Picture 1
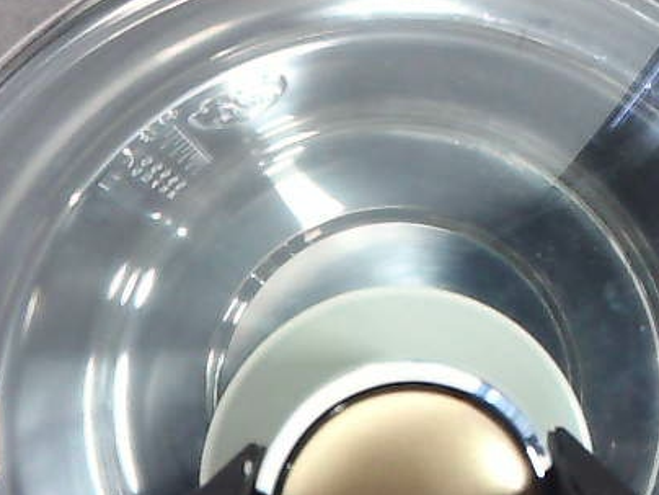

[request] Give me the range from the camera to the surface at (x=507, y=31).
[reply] Approximately 18.6 cm
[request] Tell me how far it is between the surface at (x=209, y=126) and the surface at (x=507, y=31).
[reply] Approximately 8.4 cm
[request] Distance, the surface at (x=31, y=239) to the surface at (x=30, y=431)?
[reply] Approximately 5.4 cm
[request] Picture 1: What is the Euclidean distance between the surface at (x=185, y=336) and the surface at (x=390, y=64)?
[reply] Approximately 11.6 cm
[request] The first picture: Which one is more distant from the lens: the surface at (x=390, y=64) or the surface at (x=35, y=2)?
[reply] The surface at (x=35, y=2)
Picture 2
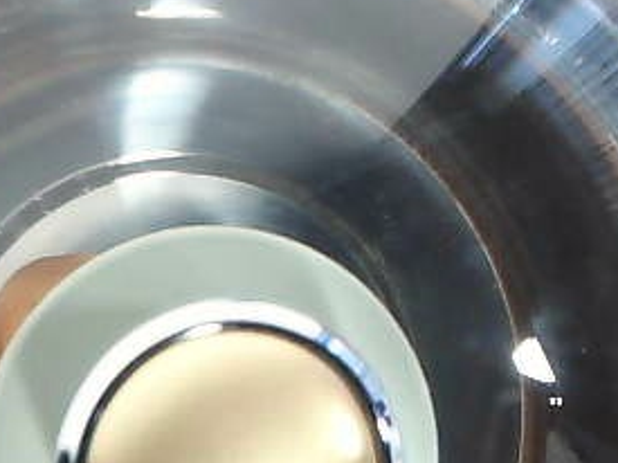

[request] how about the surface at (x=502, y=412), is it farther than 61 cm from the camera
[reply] No
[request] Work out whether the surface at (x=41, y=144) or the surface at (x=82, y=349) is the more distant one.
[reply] The surface at (x=41, y=144)
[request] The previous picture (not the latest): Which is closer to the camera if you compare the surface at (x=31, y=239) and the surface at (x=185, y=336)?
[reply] The surface at (x=31, y=239)
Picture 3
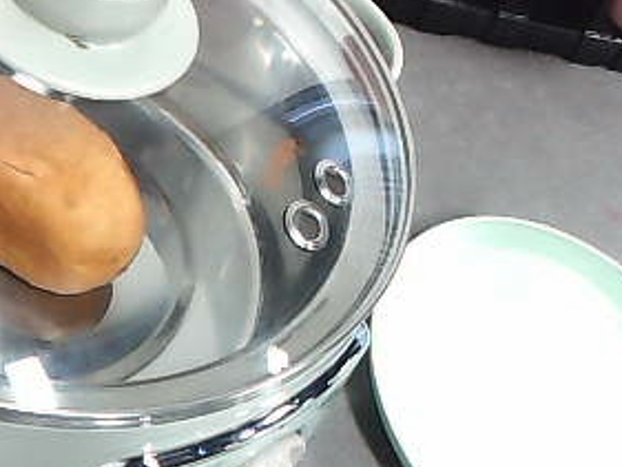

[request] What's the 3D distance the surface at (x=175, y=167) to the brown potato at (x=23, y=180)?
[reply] Approximately 11.1 cm
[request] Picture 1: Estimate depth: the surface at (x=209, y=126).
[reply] Approximately 21.1 cm
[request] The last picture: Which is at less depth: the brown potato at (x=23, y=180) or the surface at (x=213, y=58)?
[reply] The brown potato at (x=23, y=180)
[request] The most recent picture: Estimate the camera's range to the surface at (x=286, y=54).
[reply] Approximately 40.3 cm
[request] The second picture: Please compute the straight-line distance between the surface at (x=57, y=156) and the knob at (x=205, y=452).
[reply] Approximately 15.6 cm
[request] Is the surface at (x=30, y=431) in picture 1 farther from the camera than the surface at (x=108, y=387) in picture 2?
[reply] Yes
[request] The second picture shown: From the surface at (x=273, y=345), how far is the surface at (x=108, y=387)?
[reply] Approximately 2.2 cm
